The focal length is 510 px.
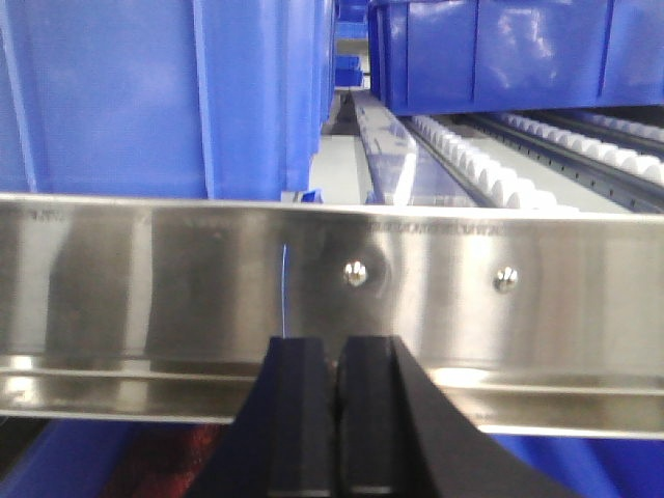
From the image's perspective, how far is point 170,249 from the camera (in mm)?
209

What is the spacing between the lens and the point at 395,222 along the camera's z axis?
0.666 feet

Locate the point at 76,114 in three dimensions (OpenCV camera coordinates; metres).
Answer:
(-0.111, -0.051, 0.226)

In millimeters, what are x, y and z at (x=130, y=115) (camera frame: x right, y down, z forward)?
(-88, -51, 226)

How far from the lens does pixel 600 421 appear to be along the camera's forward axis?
22.4cm

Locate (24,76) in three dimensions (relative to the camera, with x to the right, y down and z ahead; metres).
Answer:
(-0.127, -0.065, 0.215)

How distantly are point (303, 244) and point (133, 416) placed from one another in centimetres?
10.5

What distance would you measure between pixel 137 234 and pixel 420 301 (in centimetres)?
11.8

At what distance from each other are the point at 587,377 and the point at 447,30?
0.622 m

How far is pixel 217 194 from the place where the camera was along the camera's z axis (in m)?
0.226

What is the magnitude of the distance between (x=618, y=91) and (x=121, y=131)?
0.743m

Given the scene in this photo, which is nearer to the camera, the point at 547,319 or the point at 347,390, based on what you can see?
the point at 347,390

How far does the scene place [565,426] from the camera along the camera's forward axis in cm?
22.0

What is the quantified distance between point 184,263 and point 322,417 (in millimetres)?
140

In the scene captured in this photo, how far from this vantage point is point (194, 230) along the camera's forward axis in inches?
8.19

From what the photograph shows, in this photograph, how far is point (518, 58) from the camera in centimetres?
73.0

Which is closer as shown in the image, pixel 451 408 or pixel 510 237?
pixel 451 408

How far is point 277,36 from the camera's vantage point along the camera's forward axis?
22.1 cm

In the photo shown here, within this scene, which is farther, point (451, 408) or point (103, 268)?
point (103, 268)

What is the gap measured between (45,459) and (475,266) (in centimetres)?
53.8

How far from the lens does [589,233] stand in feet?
0.655
